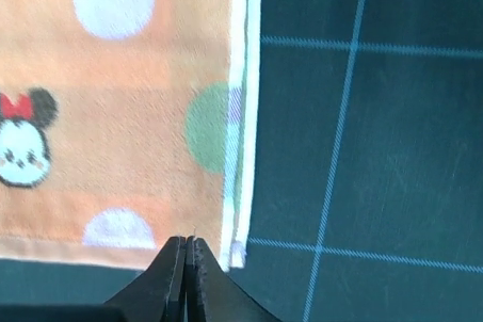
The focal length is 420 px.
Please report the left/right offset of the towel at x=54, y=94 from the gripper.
left 0.073 metres
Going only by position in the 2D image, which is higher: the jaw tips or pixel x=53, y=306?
the jaw tips
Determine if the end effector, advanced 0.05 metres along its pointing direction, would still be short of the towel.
yes
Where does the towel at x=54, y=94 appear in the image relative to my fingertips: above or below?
above
